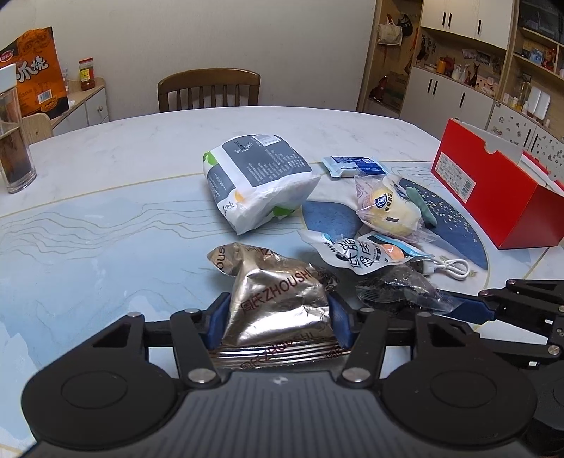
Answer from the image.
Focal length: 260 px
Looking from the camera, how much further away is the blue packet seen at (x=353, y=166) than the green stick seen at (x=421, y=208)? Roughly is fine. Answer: 0.10 meters.
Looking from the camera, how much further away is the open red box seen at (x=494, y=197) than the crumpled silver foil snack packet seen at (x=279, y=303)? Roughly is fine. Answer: 0.14 meters.
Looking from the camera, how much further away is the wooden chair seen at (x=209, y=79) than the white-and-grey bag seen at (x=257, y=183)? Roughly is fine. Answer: 0.70 meters.
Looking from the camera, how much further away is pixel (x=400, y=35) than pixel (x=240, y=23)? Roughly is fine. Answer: 1.28 meters.
